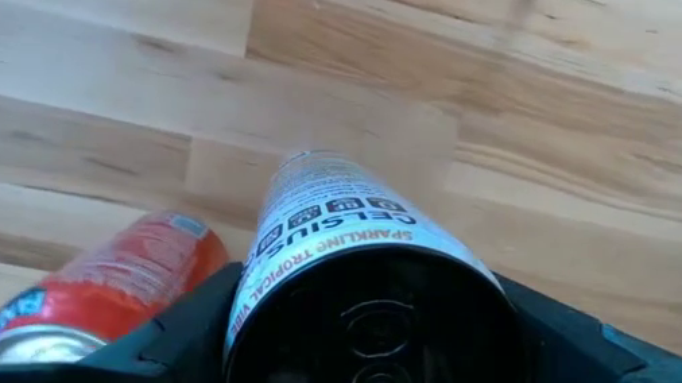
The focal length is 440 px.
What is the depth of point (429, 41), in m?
0.228
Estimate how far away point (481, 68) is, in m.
0.233
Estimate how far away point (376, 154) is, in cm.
23.9
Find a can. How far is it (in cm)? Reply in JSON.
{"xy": [374, 349], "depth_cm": 8.0}
